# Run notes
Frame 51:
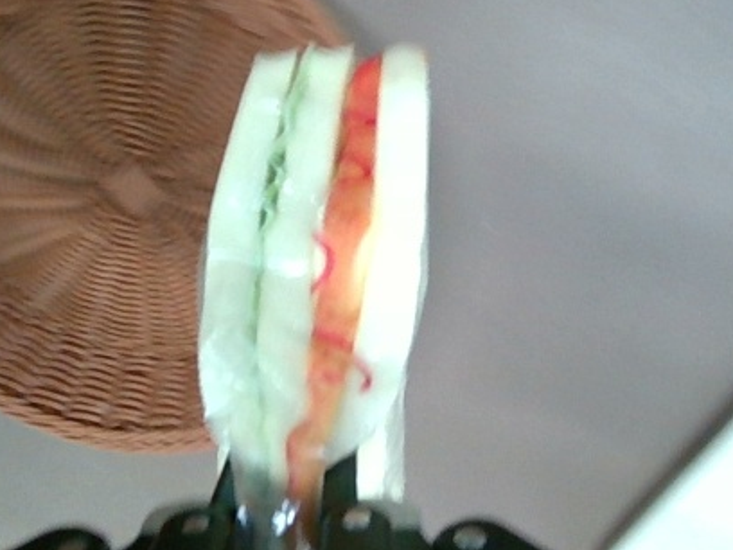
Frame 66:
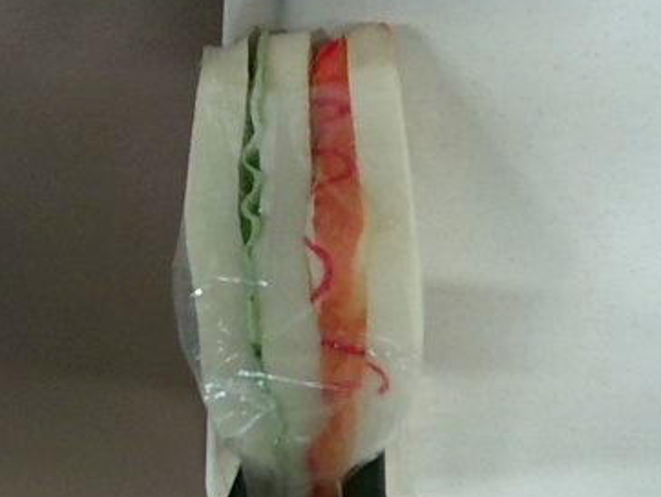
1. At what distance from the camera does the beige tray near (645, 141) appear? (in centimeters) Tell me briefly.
17.8 cm or so.
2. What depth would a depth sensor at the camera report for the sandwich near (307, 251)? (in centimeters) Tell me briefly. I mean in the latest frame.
Approximately 13.8 cm.
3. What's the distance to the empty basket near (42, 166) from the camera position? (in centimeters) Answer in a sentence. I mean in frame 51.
I'd say 39.2 cm.
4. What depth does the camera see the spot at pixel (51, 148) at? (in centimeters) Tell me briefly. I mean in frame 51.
Depth: 38.8 cm.
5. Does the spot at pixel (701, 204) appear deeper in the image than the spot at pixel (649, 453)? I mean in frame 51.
no
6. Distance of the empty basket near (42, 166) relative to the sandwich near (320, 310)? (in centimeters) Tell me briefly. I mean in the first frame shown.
Just about 31.8 cm.
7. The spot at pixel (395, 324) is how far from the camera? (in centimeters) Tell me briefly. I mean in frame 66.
13.7 cm, roughly.
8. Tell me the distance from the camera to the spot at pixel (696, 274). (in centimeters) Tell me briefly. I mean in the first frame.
Close to 40.2 cm.
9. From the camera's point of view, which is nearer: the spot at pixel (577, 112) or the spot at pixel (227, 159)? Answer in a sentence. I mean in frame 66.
It's the spot at pixel (227, 159).
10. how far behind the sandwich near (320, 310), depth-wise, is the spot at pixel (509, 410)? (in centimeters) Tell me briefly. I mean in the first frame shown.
About 30.9 cm further away.
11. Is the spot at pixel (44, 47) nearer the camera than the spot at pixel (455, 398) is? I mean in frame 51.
yes
